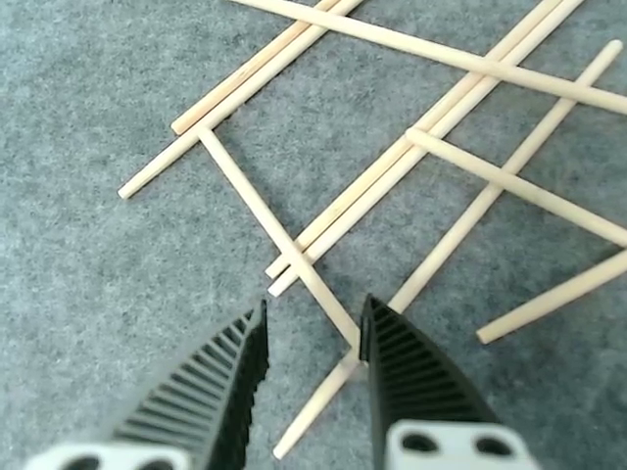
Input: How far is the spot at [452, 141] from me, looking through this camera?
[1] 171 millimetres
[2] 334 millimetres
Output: 1
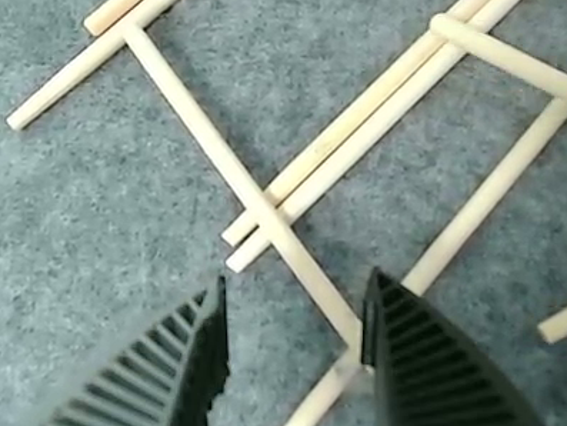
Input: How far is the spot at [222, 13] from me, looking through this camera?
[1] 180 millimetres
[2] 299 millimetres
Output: 1
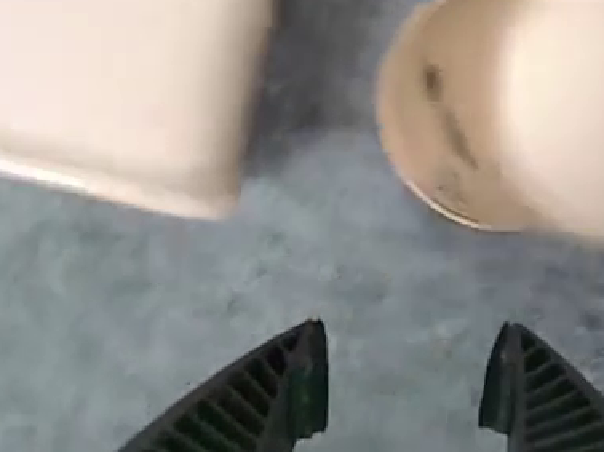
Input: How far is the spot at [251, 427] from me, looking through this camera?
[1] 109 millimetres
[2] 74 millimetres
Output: 1
